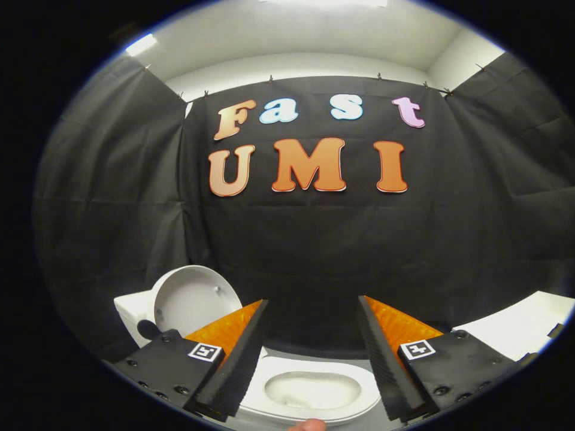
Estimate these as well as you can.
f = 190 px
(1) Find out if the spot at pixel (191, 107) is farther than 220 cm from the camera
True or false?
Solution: false
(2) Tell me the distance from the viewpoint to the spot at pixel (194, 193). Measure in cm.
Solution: 134 cm
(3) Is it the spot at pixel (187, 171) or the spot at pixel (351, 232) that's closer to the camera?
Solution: the spot at pixel (351, 232)
